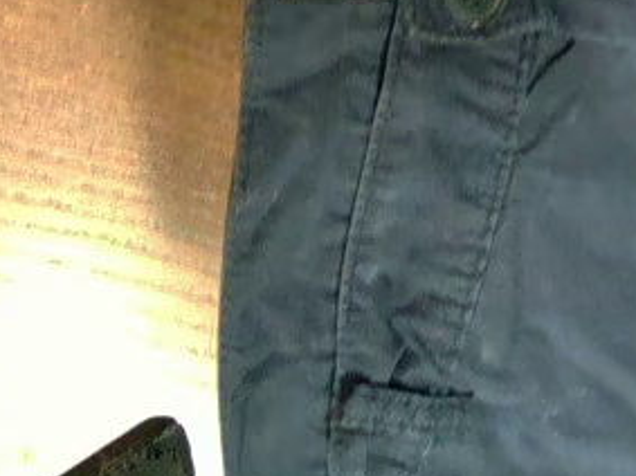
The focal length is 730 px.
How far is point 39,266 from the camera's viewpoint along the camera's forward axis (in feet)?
0.631

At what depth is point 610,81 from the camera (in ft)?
0.678

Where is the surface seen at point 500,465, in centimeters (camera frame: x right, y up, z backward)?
(5.7, -7.1, -22.6)

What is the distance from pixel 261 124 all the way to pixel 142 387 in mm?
75

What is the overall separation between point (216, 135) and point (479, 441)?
120 millimetres

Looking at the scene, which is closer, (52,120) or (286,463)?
(52,120)

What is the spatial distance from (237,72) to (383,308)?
75mm

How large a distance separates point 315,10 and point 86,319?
0.097 m

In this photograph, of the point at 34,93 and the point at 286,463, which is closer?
the point at 34,93

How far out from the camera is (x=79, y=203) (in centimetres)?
19.1

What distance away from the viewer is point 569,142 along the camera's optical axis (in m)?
0.208

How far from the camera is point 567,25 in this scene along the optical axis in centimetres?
20.0

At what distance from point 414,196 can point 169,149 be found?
0.214ft

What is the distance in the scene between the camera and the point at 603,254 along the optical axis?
0.218m

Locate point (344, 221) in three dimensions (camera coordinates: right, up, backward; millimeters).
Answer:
(8, 5, -202)

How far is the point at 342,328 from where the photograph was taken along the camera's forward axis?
0.682 ft

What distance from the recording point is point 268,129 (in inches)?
7.64

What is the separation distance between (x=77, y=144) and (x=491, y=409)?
0.451 ft

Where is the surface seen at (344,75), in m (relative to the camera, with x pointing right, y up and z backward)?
(0.008, 0.043, -0.194)

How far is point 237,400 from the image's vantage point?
0.681ft
